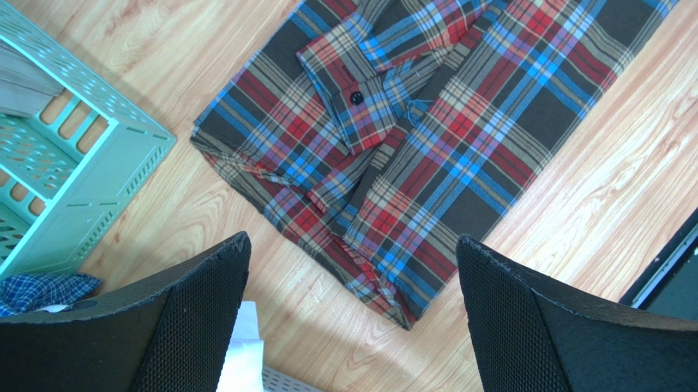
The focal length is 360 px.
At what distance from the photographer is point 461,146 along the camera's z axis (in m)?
0.339

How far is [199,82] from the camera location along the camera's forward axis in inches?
13.98

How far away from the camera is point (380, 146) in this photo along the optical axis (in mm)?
333

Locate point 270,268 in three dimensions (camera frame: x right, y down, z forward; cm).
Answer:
(-8.5, 7.0, 35.8)

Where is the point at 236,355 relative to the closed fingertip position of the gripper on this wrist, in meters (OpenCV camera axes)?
(-0.084, 0.094, 0.105)

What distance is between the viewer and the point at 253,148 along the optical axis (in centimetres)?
34.8

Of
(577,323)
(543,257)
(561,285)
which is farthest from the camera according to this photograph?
(543,257)

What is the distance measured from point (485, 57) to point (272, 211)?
25.3cm

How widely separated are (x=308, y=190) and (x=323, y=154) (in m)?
0.038

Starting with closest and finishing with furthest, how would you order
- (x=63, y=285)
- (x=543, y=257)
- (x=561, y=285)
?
(x=561, y=285) → (x=63, y=285) → (x=543, y=257)

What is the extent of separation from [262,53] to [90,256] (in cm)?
27.3

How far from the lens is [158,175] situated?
35.8 cm

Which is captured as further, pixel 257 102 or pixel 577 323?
pixel 257 102

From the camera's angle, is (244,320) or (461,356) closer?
(244,320)

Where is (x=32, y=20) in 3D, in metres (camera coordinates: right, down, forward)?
(-0.326, -0.182, 0.357)

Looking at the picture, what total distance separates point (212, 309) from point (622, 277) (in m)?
0.399

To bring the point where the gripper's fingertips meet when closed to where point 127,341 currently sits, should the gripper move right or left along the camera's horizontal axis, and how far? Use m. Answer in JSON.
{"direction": "left", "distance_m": 0.044}

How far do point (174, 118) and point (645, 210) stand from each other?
482 mm

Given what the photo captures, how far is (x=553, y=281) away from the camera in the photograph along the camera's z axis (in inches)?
3.77

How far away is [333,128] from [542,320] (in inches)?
11.55

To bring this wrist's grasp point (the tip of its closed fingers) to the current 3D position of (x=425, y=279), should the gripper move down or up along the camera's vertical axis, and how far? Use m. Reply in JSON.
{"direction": "down", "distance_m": 0.056}

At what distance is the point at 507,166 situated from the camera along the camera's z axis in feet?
1.100

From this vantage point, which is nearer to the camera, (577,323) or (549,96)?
(577,323)

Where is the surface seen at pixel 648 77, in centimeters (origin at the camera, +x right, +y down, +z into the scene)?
(29.1, -12.1, 34.6)

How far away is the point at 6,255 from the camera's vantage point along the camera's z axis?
0.312 metres

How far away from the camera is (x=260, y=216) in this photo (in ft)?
1.172

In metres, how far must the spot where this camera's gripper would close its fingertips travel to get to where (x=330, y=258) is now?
0.206
